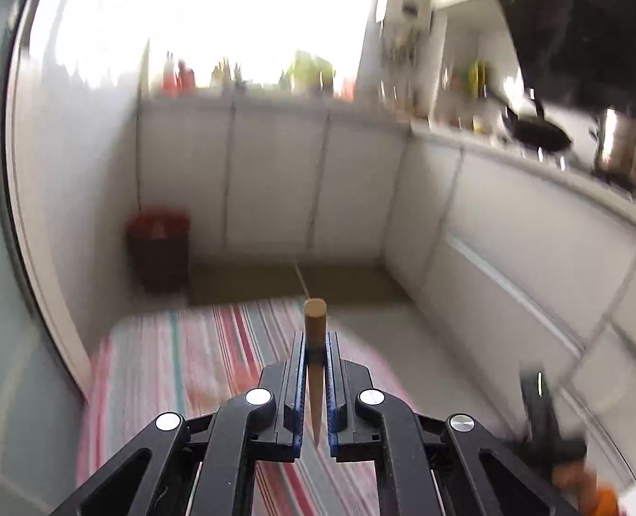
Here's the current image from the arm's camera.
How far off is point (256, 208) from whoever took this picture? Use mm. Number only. 1203
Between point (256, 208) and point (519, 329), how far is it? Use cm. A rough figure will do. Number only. 109
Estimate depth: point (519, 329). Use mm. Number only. 699
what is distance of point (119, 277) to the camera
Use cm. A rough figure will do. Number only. 84
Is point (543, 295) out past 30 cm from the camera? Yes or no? yes
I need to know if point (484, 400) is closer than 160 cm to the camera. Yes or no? yes
